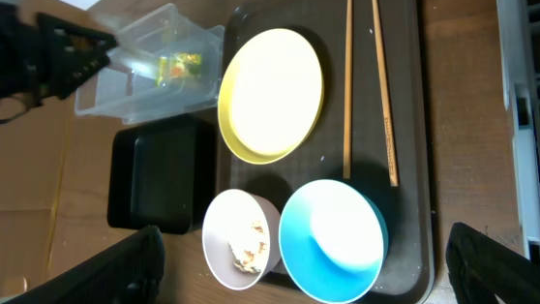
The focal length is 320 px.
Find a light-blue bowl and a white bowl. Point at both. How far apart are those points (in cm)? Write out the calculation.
Light-blue bowl: pixel (333, 233), depth ≈ 35.6 cm
White bowl: pixel (238, 207), depth ≈ 41.8 cm
Offset in the image plane ≈ 12.0 cm
Depth offset = 41.8 - 35.6 = 6.2 cm
Total distance = √(offset in the image plane² + depth offset²) = √(12.0² + 6.2²) = 13.5 cm
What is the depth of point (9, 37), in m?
0.30
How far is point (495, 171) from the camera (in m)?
0.28
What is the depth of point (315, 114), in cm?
37.3
